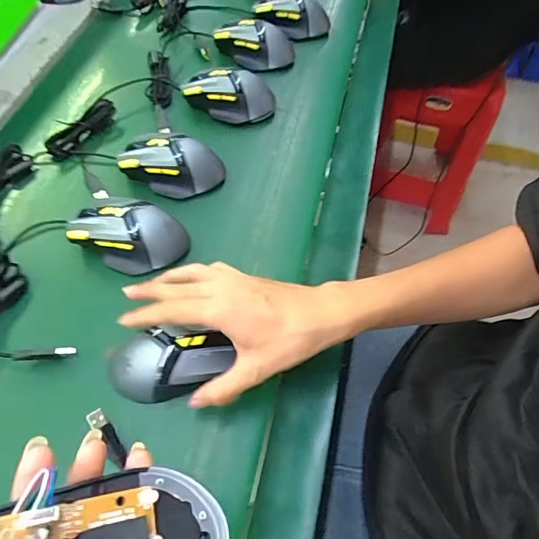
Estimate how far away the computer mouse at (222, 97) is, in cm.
56.0
